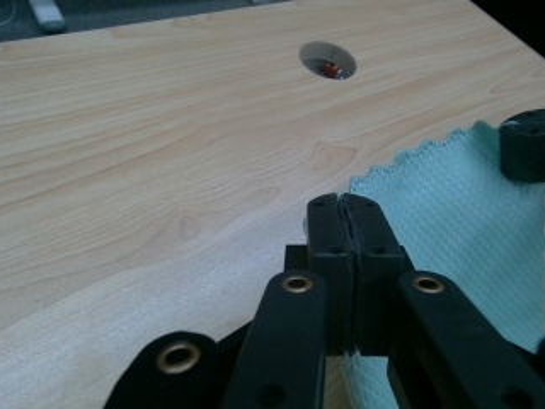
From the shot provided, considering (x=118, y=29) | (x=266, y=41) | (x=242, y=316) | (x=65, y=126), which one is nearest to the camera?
(x=242, y=316)

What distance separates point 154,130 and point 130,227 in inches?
2.73

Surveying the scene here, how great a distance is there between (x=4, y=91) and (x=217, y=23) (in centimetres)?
16.1

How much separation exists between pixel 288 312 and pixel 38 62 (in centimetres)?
26.8

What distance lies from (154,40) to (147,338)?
0.218m

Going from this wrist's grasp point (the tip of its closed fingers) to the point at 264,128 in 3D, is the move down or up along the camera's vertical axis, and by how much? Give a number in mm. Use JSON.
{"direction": "up", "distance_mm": 59}

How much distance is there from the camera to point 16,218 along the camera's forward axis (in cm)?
19.3

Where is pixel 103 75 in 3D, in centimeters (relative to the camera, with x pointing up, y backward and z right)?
(8.6, -25.6, -11.2)

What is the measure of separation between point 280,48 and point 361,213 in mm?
250

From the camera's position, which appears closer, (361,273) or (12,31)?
(361,273)

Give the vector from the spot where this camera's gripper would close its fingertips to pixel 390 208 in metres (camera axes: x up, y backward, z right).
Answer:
(0.006, -0.008, 0.020)

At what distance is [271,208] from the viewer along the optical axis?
21.9cm

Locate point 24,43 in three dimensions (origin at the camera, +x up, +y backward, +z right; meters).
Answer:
(0.107, -0.259, -0.164)

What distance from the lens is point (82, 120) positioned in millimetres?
232

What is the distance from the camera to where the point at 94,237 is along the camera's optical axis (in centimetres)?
19.3

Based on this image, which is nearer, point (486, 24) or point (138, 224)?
point (138, 224)

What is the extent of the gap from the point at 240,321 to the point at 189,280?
33mm

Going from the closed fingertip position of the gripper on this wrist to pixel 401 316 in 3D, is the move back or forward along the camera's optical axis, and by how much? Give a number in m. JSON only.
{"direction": "back", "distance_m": 0.044}

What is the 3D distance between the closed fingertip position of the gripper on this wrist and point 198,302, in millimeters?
98

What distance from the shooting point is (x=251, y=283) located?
0.630ft

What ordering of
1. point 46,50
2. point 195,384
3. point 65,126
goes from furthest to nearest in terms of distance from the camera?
1. point 46,50
2. point 65,126
3. point 195,384

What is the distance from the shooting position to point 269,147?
24.5 centimetres

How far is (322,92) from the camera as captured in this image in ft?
0.931

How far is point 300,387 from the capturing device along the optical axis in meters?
0.049

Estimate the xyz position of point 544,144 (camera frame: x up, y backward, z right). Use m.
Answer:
(0.022, -0.126, 0.099)

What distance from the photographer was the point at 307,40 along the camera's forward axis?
320mm

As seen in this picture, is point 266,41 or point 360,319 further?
point 266,41
